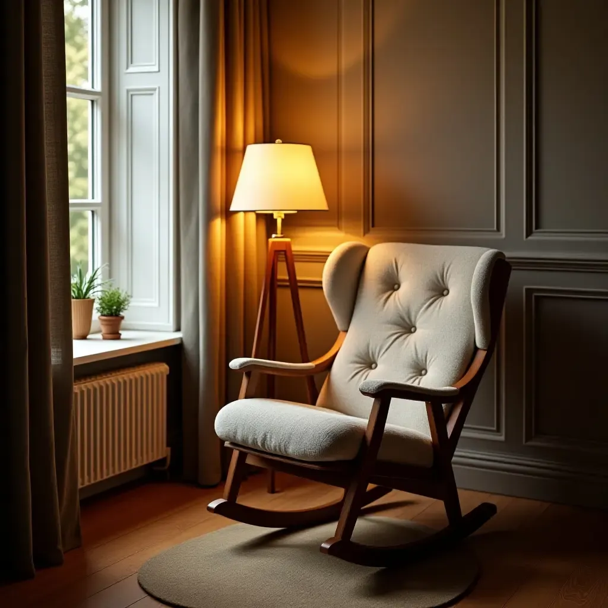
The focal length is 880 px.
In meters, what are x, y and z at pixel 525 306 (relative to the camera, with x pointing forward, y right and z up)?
(3.42, 0.86, -0.01)

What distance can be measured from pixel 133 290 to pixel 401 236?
1177 millimetres

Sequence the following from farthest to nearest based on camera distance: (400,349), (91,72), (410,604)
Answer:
1. (91,72)
2. (400,349)
3. (410,604)

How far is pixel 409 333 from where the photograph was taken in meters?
3.18

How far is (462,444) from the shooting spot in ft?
11.8

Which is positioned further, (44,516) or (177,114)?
(177,114)

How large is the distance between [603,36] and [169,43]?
5.64ft

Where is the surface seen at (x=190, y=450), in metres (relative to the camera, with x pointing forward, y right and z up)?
(3.63, -0.47, -0.61)

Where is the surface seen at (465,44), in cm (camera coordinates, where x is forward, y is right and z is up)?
(349, 64, 103)

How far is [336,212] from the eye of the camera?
3.82 metres

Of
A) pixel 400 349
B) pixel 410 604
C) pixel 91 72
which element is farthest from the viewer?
pixel 91 72

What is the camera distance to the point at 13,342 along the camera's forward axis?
2.56 meters

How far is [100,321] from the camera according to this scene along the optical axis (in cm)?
354

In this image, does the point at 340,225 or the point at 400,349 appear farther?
the point at 340,225

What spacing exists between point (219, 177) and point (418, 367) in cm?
114

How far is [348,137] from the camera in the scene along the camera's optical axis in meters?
3.77

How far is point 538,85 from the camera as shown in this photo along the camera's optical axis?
11.0 feet

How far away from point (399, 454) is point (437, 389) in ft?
0.80

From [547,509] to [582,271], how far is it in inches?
35.8

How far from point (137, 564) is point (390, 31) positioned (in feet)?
7.61

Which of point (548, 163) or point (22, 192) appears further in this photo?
point (548, 163)

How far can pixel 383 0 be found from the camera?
3.64 meters

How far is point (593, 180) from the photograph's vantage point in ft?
10.7
